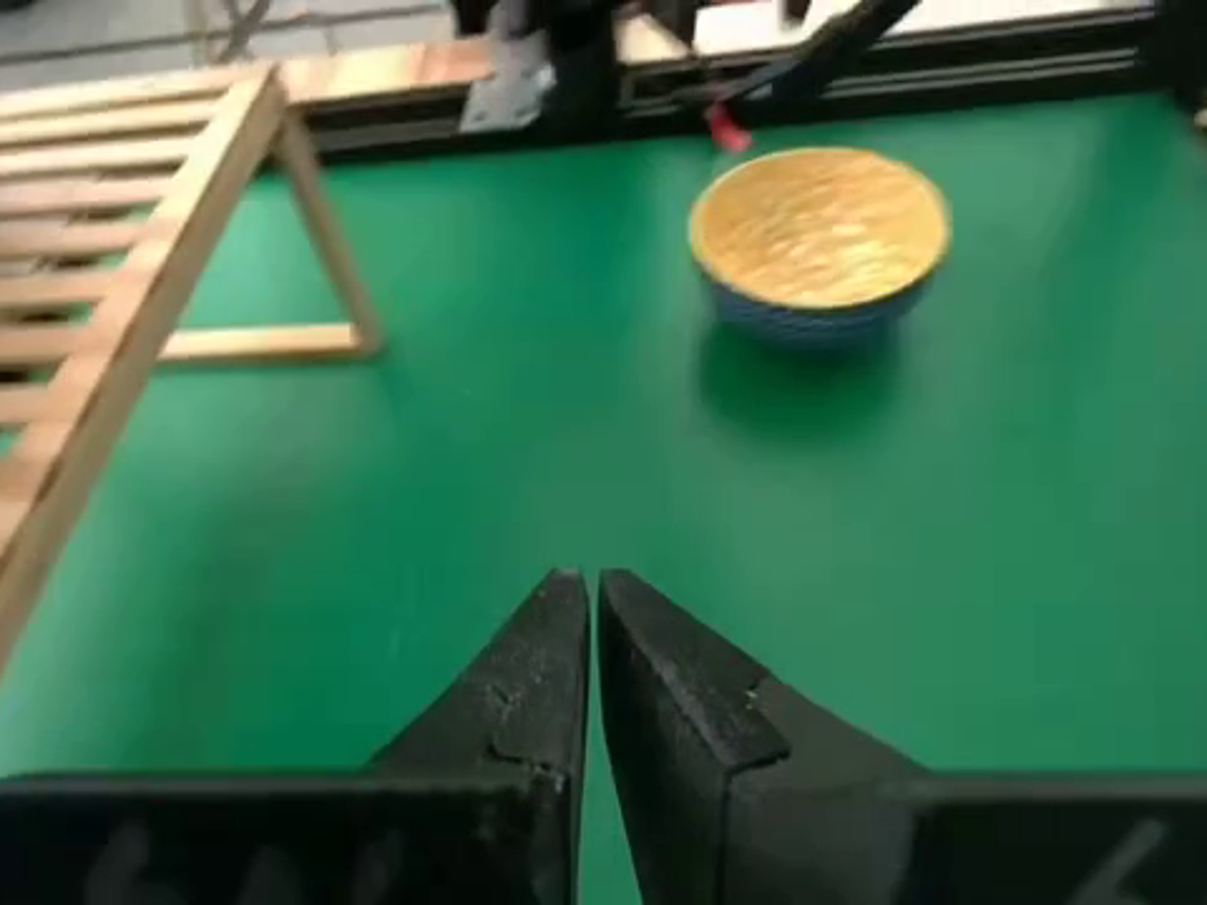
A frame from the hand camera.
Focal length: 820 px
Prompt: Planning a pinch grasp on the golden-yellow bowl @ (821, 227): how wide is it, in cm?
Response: 11.7

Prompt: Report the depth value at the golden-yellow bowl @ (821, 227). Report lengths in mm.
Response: 442

